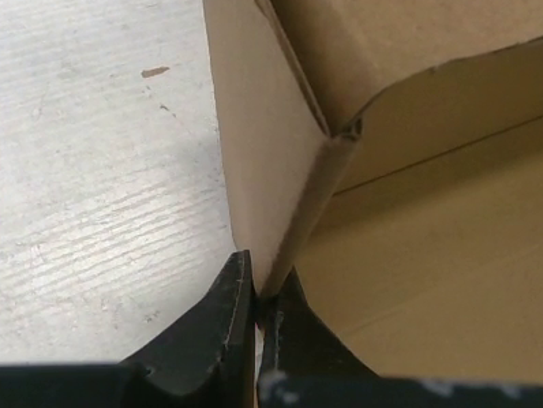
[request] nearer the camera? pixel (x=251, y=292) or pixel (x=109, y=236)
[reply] Pixel (x=251, y=292).
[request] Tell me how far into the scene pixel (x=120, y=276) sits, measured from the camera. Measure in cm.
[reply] 23.2 centimetres.
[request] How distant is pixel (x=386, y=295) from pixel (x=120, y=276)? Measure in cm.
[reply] 11.6 centimetres.
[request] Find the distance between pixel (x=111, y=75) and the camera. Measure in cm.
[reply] 24.1 centimetres.
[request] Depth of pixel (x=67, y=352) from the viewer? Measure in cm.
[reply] 22.5 centimetres.
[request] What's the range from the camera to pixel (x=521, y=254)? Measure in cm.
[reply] 24.5 centimetres.
